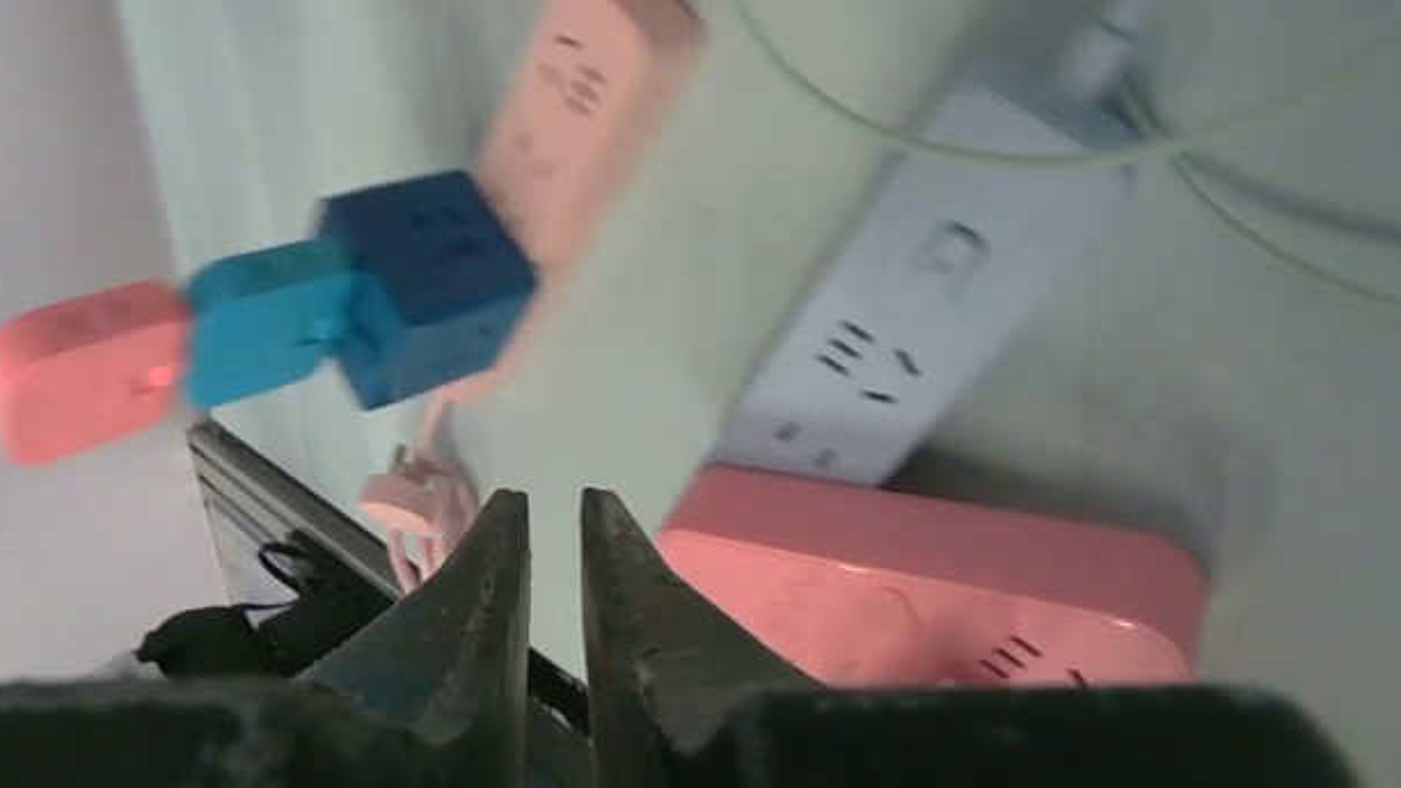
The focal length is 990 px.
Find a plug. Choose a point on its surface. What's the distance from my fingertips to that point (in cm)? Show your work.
Where the fingertips would meet: pixel (556, 502), depth ≈ 14.9 cm
Plug: pixel (447, 282), depth ≈ 33.8 cm
Ahead = object depth - fingertip depth = 33.8 - 14.9 = 18.9 cm
Right of the fingertips ≈ -3.8 cm
Down from the fingertips ≈ -5.3 cm
Total distance = √(ahead² + right² + down²) = √(18.9² + (-3.8)² + (-5.3)²) = 20.0 cm
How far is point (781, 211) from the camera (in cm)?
29.6
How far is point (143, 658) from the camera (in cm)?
57.8
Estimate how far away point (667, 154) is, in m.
0.326
